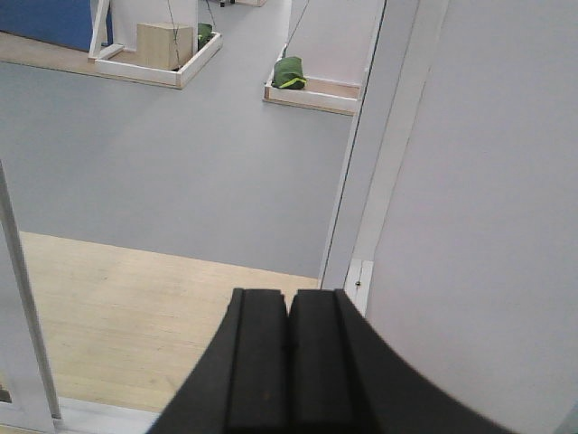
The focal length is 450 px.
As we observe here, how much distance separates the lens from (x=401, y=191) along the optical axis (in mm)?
560

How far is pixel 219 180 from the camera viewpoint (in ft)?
6.365

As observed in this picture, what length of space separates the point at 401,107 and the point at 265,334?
1.474 feet

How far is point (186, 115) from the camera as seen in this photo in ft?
8.149

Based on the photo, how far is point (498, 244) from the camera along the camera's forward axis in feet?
1.989

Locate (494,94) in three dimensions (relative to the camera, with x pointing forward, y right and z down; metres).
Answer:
(0.497, 0.231, -0.119)

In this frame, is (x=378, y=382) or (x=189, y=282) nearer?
(x=378, y=382)

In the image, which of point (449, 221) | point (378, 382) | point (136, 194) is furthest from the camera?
point (136, 194)

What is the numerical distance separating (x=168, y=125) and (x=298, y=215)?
0.984 metres

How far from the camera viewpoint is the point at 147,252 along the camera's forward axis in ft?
4.841

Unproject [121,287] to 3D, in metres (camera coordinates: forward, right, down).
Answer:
(1.335, -0.489, 0.256)

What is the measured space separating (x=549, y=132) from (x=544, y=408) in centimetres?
52.7

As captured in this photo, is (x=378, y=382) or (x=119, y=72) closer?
(x=378, y=382)

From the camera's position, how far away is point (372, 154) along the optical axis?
528 mm

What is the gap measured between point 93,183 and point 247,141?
31.12 inches

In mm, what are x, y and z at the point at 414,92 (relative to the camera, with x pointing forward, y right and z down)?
(494, 141, -121)

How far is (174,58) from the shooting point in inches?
113.03

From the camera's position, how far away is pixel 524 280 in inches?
25.15

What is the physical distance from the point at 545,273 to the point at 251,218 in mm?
1202

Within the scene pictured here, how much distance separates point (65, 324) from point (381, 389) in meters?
1.320

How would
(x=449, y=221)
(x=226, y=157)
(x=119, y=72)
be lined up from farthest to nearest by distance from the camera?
(x=119, y=72), (x=226, y=157), (x=449, y=221)

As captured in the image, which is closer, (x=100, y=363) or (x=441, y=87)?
(x=441, y=87)

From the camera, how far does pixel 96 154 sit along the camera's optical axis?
2012 millimetres
